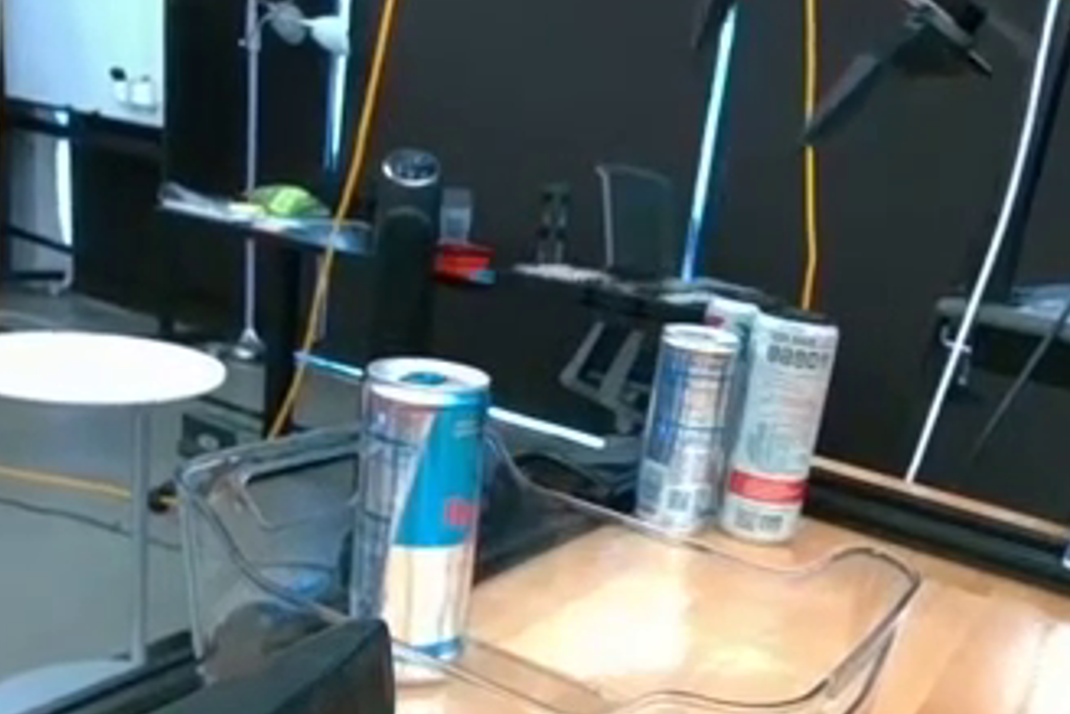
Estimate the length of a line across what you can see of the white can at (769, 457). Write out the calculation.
Real size: about 15.4 cm
Opposite edges: (753, 538), (798, 314)
Apparent size = sqrt((798 - 753)^2 + (538 - 314)^2) = 228 px
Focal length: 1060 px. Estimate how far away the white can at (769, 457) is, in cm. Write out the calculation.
Distance = focal length * real size / apparent size = 1060 * 15.4 / 228 = 71.6 cm
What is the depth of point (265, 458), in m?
0.426
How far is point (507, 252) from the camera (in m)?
2.877
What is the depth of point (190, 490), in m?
0.388
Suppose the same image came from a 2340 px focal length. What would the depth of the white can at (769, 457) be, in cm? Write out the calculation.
Distance = focal length * real size / apparent size = 2340 * 15.4 / 228 = 158.1 cm
